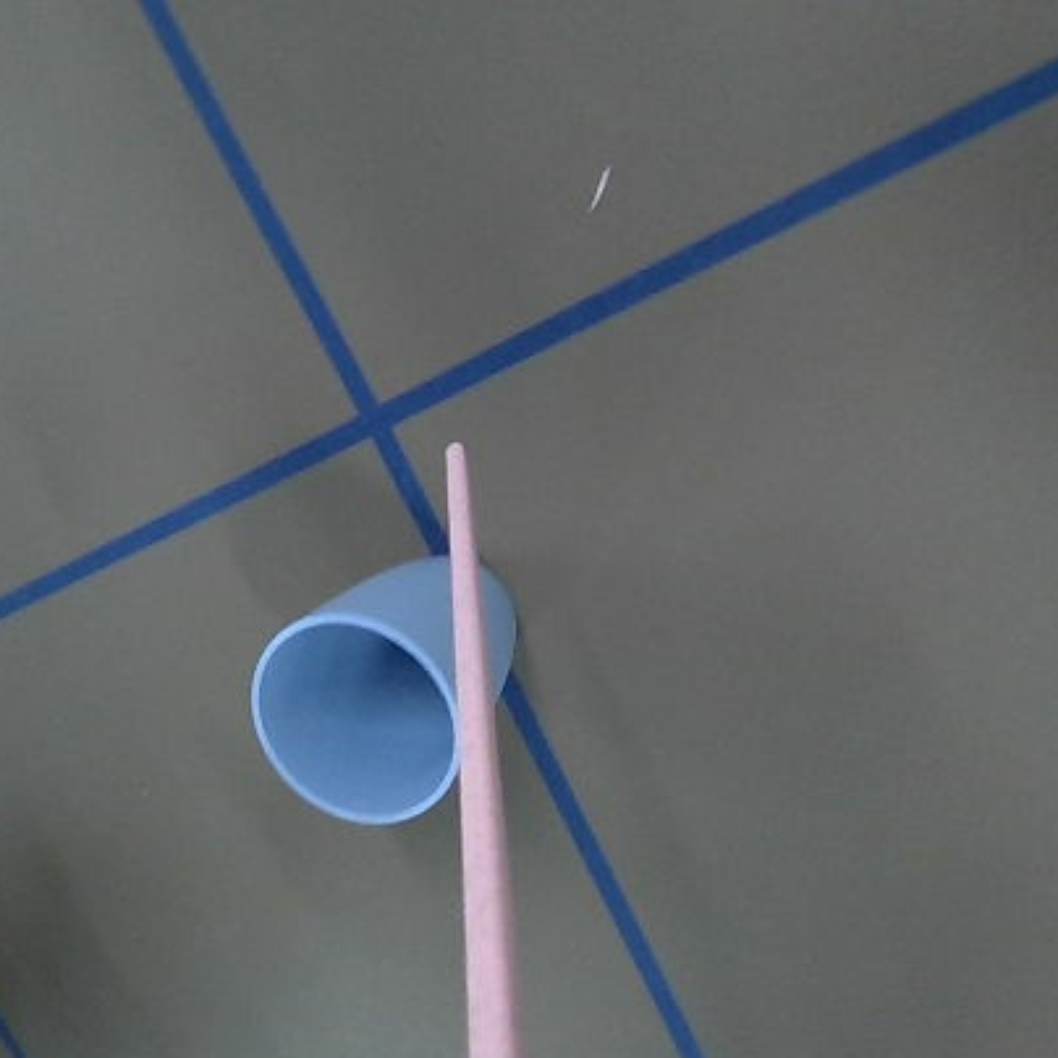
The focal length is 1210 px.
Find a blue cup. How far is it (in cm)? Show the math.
Location: (354, 682)
Opposite edges: (350, 590), (358, 820)
Apparent size = sqrt((358 - 350)^2 + (820 - 590)^2) = 230 px
True size ≈ 8.2 cm
Depth = focal length * true size / apparent size = 1210 * 8.2 / 230 = 43.1 cm
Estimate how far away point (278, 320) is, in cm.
48.6
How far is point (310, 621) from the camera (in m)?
0.407
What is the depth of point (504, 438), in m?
0.468
